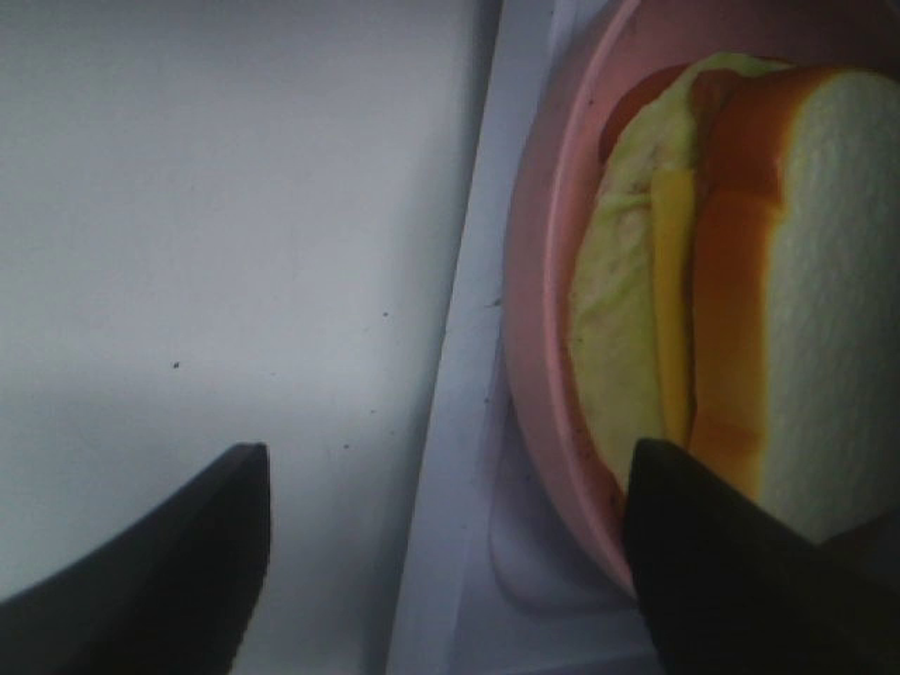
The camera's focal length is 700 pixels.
(1) Sideways adjustment for the sandwich @ (830, 280)? In centimetres, please.
Solution: Looks like 9.3 centimeters right.
(2) In the gripper's camera frame: up or down to point at the sandwich @ (830, 280)?
Solution: Shift up, then it points at the sandwich @ (830, 280).
(3) Would the gripper still be short of the sandwich @ (830, 280) after advancing 10 centimeters in the direction it points? Answer yes or no.
Solution: No
